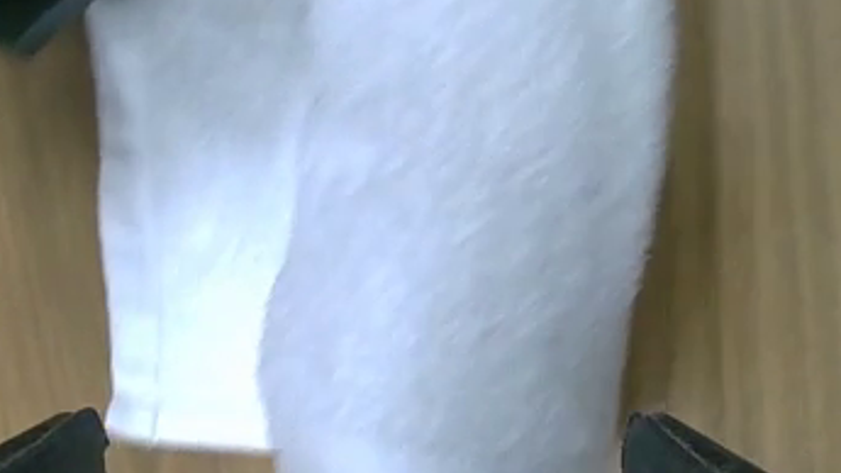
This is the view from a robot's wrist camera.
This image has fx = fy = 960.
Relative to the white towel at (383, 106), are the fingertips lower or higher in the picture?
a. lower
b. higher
a. lower

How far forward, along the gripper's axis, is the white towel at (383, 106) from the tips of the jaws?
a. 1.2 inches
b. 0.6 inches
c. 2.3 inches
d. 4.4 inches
c. 2.3 inches

